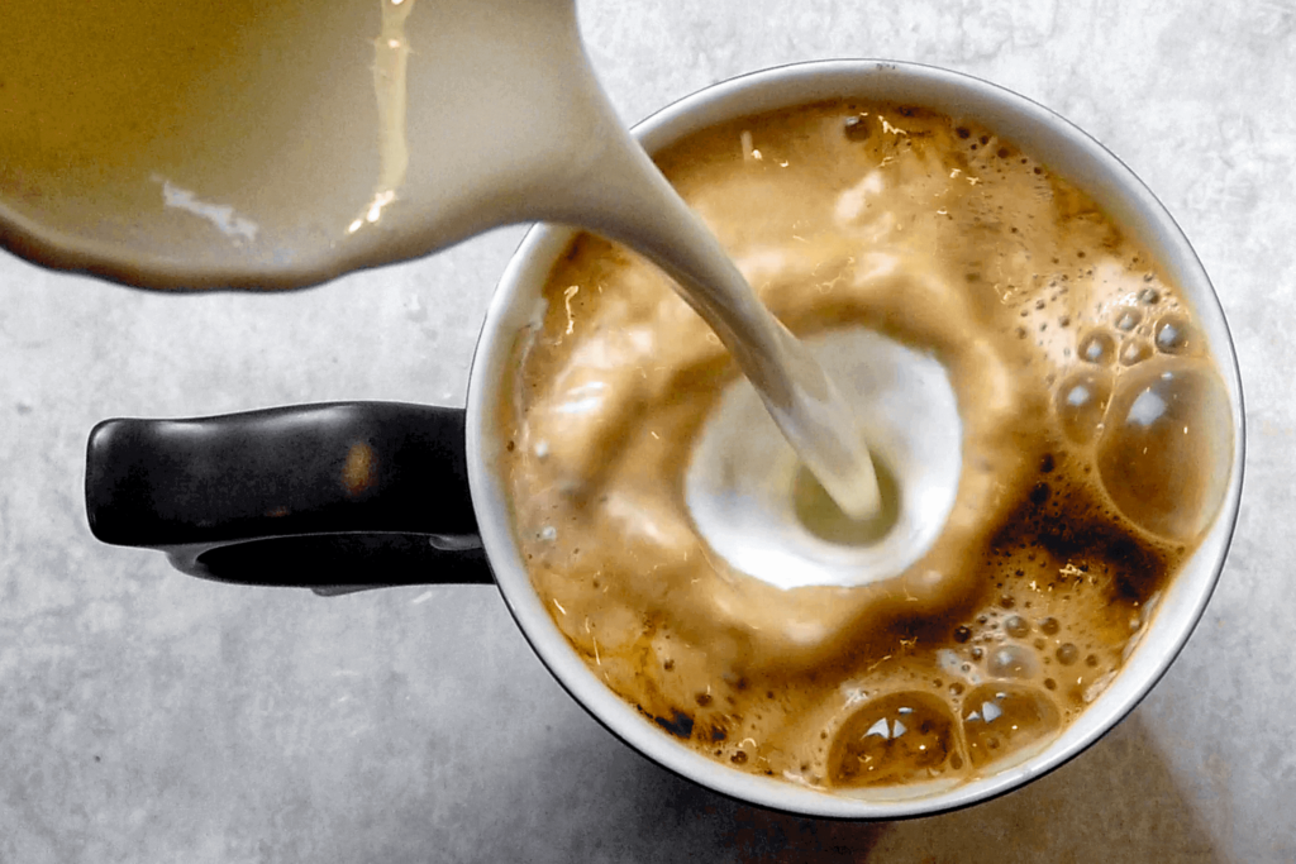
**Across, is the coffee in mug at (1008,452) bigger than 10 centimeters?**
no

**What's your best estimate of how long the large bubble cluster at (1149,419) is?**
approximately 2.6 centimeters

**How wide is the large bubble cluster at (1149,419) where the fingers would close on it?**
approximately 1.8 centimeters

